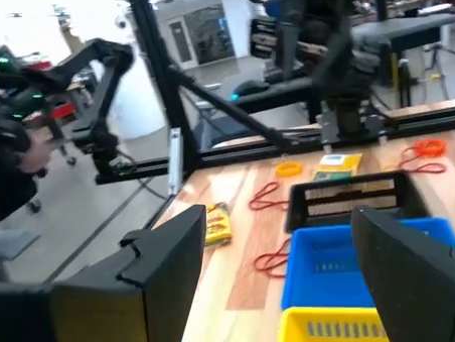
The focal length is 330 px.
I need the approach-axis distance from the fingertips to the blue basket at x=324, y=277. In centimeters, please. Something like 19.8 centimeters.
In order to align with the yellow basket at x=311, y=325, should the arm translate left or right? Right.
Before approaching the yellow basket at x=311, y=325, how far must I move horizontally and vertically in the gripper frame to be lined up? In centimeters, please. It's 4.0 centimeters to the right and 15.8 centimeters down.
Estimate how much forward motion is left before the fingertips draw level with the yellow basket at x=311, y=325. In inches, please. 4.0 inches.
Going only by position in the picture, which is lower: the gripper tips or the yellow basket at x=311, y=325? In the picture, the yellow basket at x=311, y=325 appears lower than the gripper tips.
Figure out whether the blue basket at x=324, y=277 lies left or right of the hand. Looks like right.
